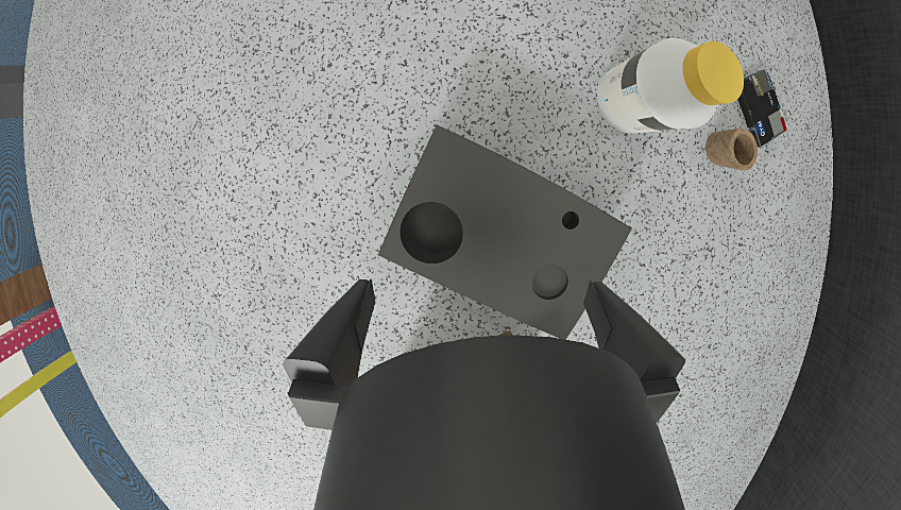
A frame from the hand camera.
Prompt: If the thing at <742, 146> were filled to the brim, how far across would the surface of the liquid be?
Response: Approx. 2.3 cm

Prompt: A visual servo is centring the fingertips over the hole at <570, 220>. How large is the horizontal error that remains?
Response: Approx. 5.6 cm

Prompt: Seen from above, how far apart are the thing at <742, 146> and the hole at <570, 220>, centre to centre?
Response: Approx. 15.5 cm

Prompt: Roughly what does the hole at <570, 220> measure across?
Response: Approx. 1.1 cm

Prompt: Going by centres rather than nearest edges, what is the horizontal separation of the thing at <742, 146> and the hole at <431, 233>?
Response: Approx. 23.5 cm

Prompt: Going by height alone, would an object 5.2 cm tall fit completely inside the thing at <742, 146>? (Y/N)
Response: N

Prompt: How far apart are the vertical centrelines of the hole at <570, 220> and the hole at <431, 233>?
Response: Approx. 8.2 cm

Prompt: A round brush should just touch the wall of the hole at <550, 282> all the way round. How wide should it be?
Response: Approx. 2.3 cm

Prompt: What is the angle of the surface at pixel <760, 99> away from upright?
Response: Approx. 90°

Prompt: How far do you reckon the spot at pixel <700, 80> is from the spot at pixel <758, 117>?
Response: Approx. 17.3 cm

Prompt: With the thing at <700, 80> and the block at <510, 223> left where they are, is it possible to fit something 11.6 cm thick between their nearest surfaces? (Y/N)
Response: N

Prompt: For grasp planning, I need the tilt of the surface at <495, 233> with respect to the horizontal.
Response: Approx. 0°

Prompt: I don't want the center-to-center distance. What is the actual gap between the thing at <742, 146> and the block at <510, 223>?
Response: Approx. 10.4 cm

